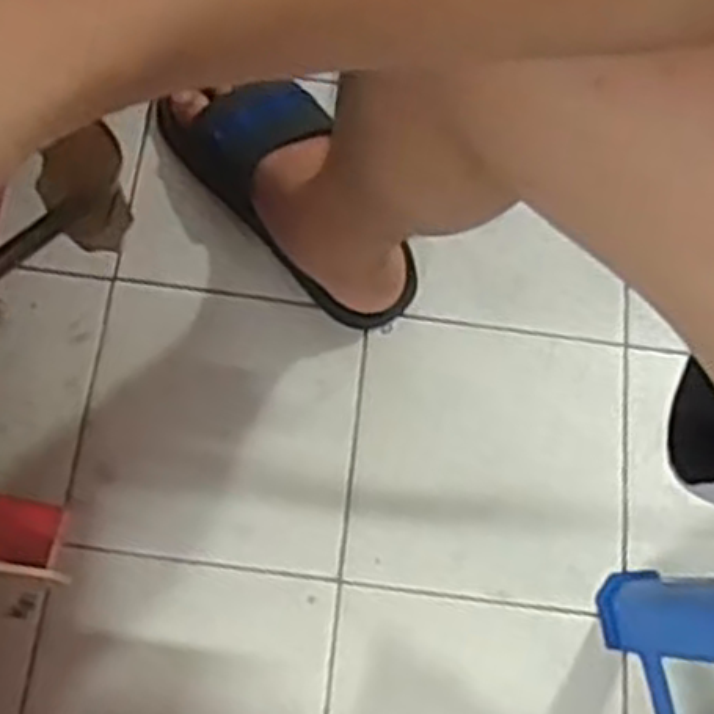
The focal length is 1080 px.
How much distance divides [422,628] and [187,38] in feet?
1.954

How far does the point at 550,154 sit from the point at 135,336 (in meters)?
0.523

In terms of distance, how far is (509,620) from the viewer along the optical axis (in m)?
0.783

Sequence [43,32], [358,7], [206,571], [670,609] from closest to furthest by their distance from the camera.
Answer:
[43,32] < [358,7] < [670,609] < [206,571]

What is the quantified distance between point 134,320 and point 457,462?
0.265m

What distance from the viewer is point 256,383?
2.676ft

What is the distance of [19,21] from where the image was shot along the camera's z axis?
0.773 ft

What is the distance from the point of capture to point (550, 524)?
0.802 m

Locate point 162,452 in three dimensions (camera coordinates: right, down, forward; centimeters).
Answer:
(-14.2, 6.8, 79.6)

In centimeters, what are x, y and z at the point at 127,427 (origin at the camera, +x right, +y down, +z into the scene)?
(-16.8, 5.0, 80.0)

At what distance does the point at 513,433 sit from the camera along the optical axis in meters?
0.822

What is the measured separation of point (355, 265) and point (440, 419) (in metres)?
0.143

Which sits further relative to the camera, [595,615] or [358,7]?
[595,615]

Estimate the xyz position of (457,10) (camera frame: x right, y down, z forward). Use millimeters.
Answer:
(27, -91, 278)

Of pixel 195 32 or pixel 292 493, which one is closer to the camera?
pixel 195 32

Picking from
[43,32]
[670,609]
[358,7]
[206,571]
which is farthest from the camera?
[206,571]

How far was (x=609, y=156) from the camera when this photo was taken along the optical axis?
350mm

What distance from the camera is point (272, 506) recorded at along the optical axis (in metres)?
0.791

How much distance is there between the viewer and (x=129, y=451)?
795 mm

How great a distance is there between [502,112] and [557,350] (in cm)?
50.8

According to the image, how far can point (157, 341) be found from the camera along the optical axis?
0.821 meters

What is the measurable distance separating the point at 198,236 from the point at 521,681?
39.6 centimetres

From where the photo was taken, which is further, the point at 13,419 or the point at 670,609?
the point at 13,419
